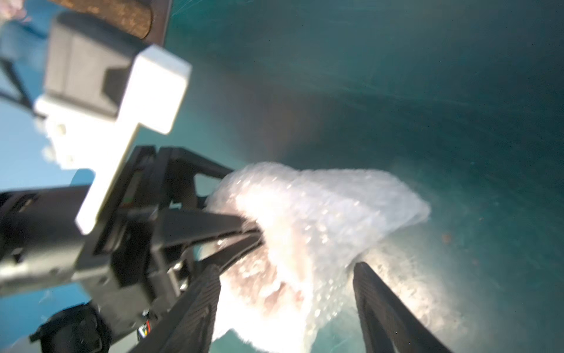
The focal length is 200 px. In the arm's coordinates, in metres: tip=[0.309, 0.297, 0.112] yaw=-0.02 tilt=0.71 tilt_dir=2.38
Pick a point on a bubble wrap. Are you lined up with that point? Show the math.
Bubble wrap: pixel (324, 215)
Where the gripper would land if lowered vertically: (297, 271)
Error right in the image ≈ 0.012 m
Error up in the image ≈ 0.029 m
Image right, in the arm's axes = (cos(yaw), sin(yaw)) = (cos(-0.02), sin(-0.02)) = (1.000, -0.020)
Image up, in the arm's axes = (-sin(yaw), cos(yaw)) = (0.020, 1.000)
Move = error right * image right + error up * image up = 0.012 * (1.000, -0.020) + 0.029 * (0.020, 1.000) = (0.013, 0.029) m
Target = tip + move = (0.309, 0.297) + (0.013, 0.029) = (0.322, 0.326) m
Length of the move = sqrt(0.013^2 + 0.029^2) = 0.032 m
Lined up (within 0.02 m)? 0.032 >= 0.02, so no
